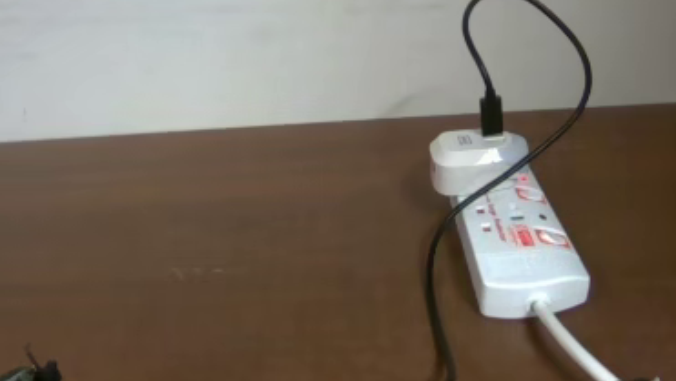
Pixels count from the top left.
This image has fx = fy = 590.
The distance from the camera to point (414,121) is 23.8 in.
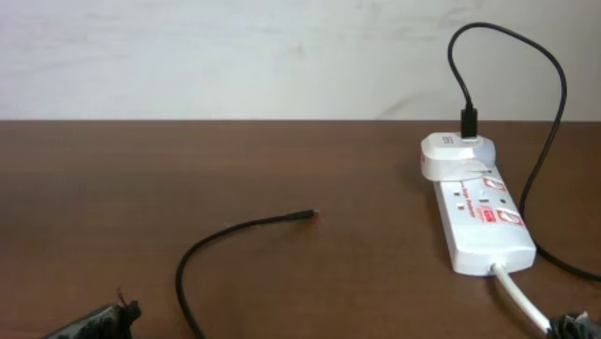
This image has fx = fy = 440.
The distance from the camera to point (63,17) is 24.1 in.
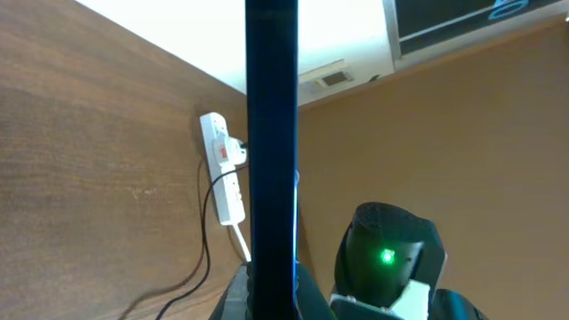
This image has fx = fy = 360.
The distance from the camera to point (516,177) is 33.9 in.
